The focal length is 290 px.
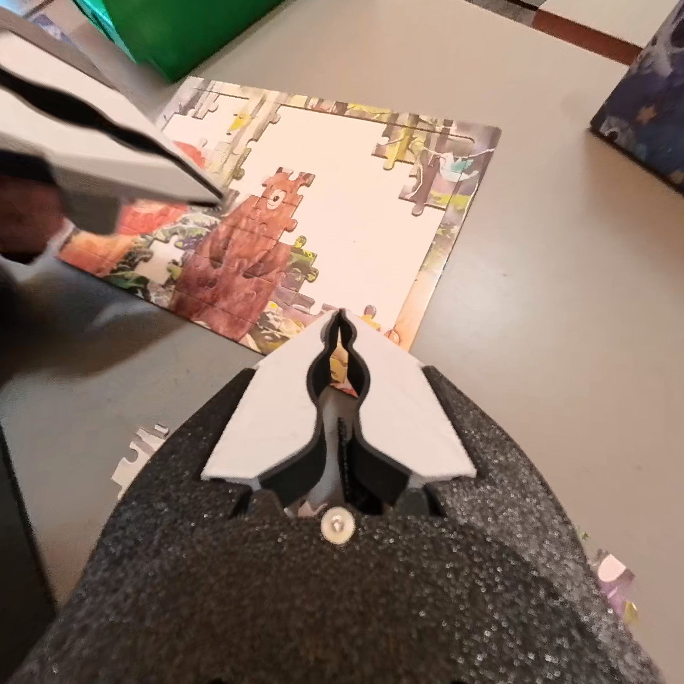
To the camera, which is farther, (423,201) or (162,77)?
(162,77)

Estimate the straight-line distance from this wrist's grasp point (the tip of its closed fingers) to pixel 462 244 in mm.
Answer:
98

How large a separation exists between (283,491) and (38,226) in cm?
22.1

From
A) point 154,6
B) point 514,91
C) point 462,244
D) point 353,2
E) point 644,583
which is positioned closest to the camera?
point 644,583

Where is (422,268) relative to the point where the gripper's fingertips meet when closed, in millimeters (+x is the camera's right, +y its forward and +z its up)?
(53, 33, 32)

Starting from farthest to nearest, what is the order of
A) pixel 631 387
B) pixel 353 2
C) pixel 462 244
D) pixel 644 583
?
pixel 353 2
pixel 462 244
pixel 631 387
pixel 644 583

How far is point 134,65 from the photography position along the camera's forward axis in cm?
30.8

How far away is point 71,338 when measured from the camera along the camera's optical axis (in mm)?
214

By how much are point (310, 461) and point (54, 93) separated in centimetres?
18.9

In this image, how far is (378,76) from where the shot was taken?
24.2 centimetres

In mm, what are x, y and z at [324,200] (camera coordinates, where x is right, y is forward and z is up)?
(-13, 214, 105)

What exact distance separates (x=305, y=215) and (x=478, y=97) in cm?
16.0

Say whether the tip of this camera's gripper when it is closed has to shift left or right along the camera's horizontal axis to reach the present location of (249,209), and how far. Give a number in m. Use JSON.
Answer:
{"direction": "left", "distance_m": 0.071}

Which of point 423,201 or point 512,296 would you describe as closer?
point 512,296

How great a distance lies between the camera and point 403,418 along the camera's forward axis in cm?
7.7

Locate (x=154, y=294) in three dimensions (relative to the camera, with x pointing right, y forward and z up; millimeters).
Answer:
(-140, 214, 35)

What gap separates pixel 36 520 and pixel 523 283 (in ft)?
1.08

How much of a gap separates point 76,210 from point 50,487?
17.1 cm

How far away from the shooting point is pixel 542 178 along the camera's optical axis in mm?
190

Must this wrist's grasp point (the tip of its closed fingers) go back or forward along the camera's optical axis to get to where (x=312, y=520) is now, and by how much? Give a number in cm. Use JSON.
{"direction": "back", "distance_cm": 10.0}

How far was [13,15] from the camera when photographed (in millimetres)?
129

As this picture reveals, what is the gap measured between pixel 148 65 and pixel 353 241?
1.063 ft

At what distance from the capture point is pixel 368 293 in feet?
0.61

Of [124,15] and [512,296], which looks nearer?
[512,296]

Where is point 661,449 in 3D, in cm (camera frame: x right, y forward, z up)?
(15.3, 13.8, -5.2)

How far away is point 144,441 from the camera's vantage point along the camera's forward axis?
0.18 metres

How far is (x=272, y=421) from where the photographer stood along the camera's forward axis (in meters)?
0.08
